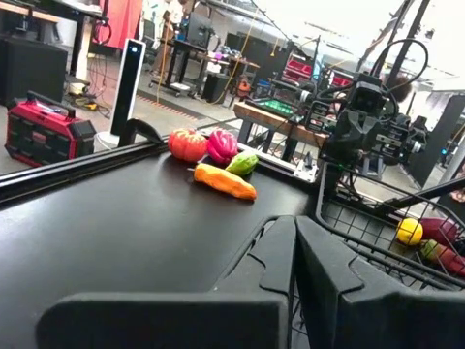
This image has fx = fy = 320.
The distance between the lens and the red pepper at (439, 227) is 65.8 centimetres.
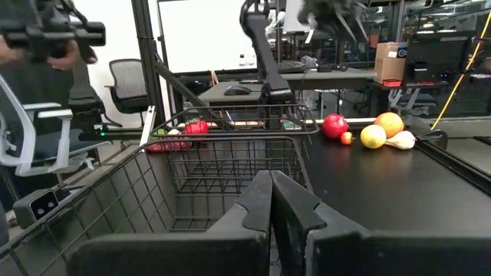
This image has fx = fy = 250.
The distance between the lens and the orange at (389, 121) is 64.8 centimetres.
